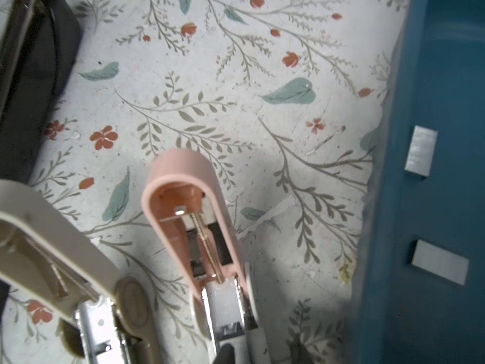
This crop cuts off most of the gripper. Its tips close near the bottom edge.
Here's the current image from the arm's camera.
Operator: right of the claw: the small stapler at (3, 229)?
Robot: No.
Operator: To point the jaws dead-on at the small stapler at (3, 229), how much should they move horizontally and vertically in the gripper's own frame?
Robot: 7.9 cm to the left and 4.8 cm up.
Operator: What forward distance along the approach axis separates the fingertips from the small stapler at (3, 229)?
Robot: ~0.7 cm.
